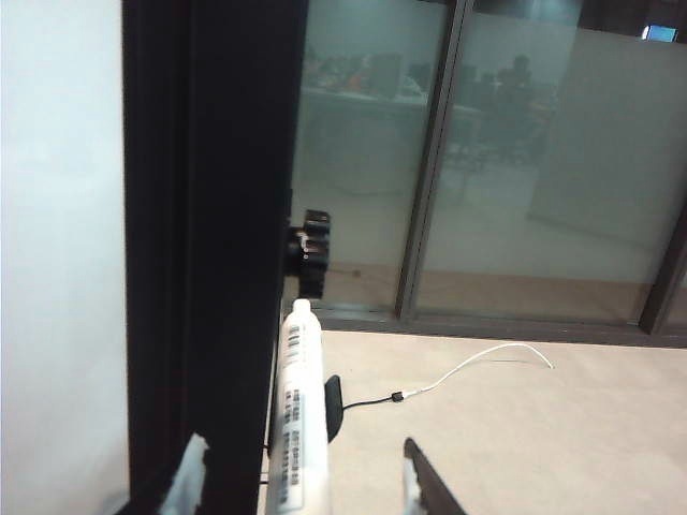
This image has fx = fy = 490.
[request] What's the depth to the spot at column 262, row 273?
A: 0.11 meters
B: 0.19 meters
C: 0.06 meters
[reply] A
[request] How far is the spot at column 620, row 166 from where the picture was taken?
A: 1.75 meters
B: 3.13 meters
[reply] A
[request] the depth at the spot at column 339, row 58?
A: 0.38 meters
B: 0.76 meters
C: 1.52 meters
[reply] C
[request] If you measured straight from the spot at column 620, row 166 to the spot at column 383, row 300 with a ruler, what would you get?
A: 0.24 meters
B: 0.12 meters
C: 0.49 meters
D: 0.98 meters
[reply] D
[request] The spot at column 383, row 300: more than 3 meters from the lens or not?
A: No
B: Yes
[reply] A
[request] Give me the range from the camera to the spot at column 632, row 159.
A: 3.78 meters
B: 0.80 meters
C: 1.74 meters
D: 0.37 meters
[reply] C
[request] What is the distance between the camera and the spot at column 511, row 370?
A: 1.76 meters
B: 3.03 meters
[reply] A
